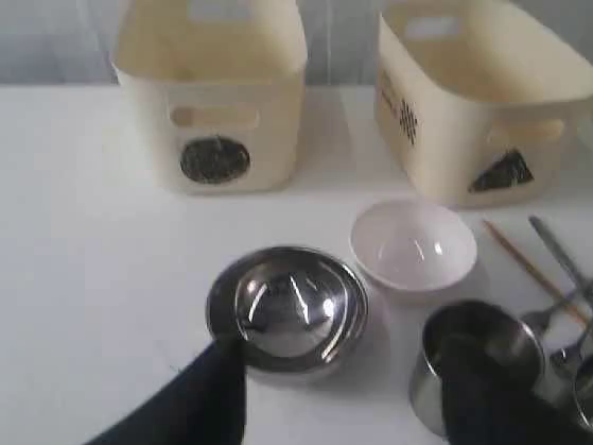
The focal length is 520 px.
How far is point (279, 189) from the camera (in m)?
0.59
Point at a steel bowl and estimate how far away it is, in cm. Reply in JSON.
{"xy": [295, 302], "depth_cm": 42.3}
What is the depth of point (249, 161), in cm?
53.0
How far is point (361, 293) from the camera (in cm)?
40.6
